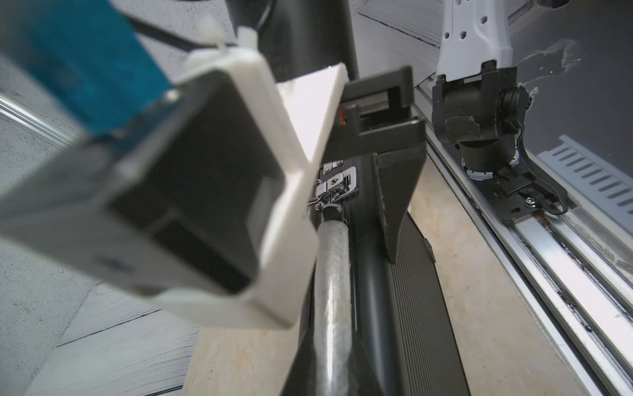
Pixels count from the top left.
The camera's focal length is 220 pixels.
Query: Give the depth of the chrome latch at pixel (x=338, y=186) relative to the camera. In millimeters, please.
Result: Approximately 162 mm.
Query: What's the spatial distance between the chrome latch at pixel (x=338, y=186) and the spot at pixel (x=93, y=294)? In millimeters, please.
Result: Approximately 667 mm.
Query: Can you tell how far the spot at pixel (x=534, y=239) is from the camera? In millimeters, please.
Result: Approximately 264 mm.
Query: How far does the camera sit from the spot at pixel (x=353, y=141)? In millimeters, please.
Result: Approximately 95 mm.
Query: Which is nearer to the camera, would you say: the spot at pixel (x=578, y=206) or the spot at pixel (x=93, y=294)?
Result: The spot at pixel (x=578, y=206).
Query: Give the depth of the spot at pixel (x=562, y=175) relative to the camera. In millimeters, please.
Result: Approximately 280 mm.
